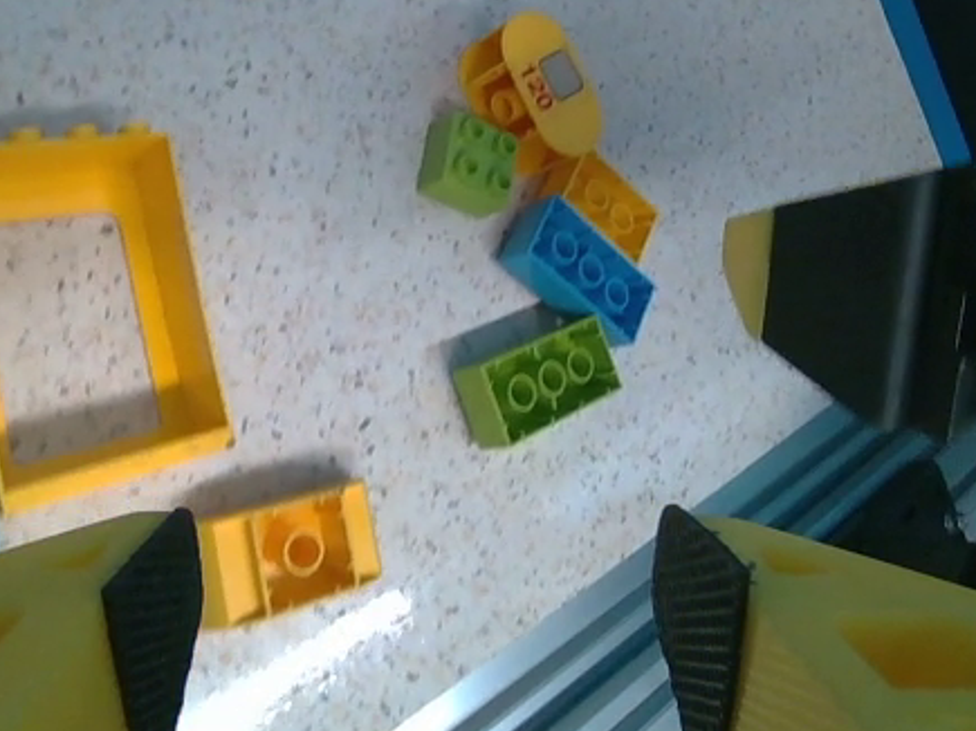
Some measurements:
For the fingertips to be even with the studs-up green brick at column 470, row 155, the arm must advance 24 cm.
To center on the studs-up green brick at column 470, row 155, the arm must translate right.
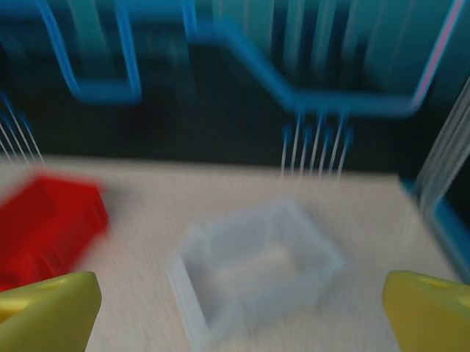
For the fingertips to be even with the white bin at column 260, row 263, the arm must advance 24 cm.
To center on the white bin, the arm must translate right.
